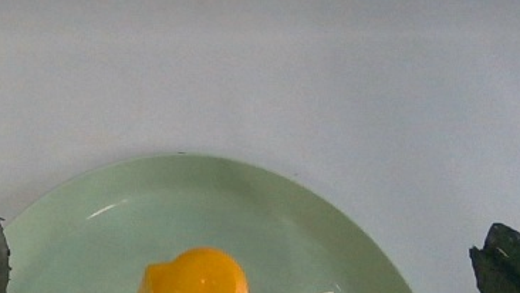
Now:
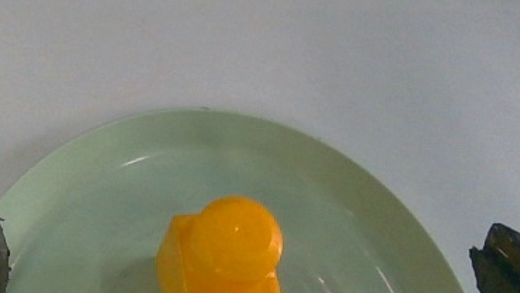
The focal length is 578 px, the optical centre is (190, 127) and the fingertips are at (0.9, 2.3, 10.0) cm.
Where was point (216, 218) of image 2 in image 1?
[184, 270]
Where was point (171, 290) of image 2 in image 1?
out of view
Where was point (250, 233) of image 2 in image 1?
[215, 285]
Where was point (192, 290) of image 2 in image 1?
out of view
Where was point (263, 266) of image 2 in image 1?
out of view
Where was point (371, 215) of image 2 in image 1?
[346, 253]
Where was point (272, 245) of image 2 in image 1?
out of view
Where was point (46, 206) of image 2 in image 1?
[30, 254]
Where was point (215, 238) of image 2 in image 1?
[183, 289]
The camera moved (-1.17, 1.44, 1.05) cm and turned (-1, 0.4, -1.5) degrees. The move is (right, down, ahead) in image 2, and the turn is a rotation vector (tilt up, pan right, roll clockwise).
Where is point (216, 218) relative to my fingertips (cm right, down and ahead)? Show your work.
In image 1: (184, 270)
Lens distortion: small
Without the rotation = (184, 270) rotated by (1, -0.4, 1.5) degrees = (176, 259)
Shift in y = 259 − 218 = 41 px
Pixels from centre = 259 − 127 = 132 px
Depth = (focal length × move down − pixels from centre × move ahead) ÷ shift = (578 × 1.44 − 132 × 1.05) ÷ 41 = (832.32 − 138.6) ÷ 41 = 693.72 ÷ 41 = 16.9 cm
Right of the camera = (x − centre x) × depth ÷ focal length = (216 − 190) × 16.9 ÷ 578 = 0.8 cm
Down from the camera = (y − centre y) × depth ÷ focal length = (218 − 127) × 16.9 ÷ 578 = 2.7 cm
Offset = (right, down, depth) − fingertips = (0.8, 2.7, 16.9) − (0.9, 2.3, 10.0) = (-0.1, 0.4, 6.9) cm
Between the fingers? no
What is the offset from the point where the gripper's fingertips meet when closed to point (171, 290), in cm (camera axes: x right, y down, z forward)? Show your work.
In image 1: out of view, so can't triangulate
Depth by eye ≈ 18.4 cm
Right of the camera = (x − centre x) × depth ÷ focal length = (171 − 190) × 18.4 ÷ 578 = -0.6 cm
Down from the camera = (y − centre y) × depth ÷ focal length = (290 − 127) × 18.4 ÷ 578 = 5.2 cm
Offset = (right, down, depth) − fingertips = (-0.6, 5.2, 18.4) − (0.9, 2.3, 10.0) = (-1.5, 2.9, 8.4) cm
Between the fingers? no
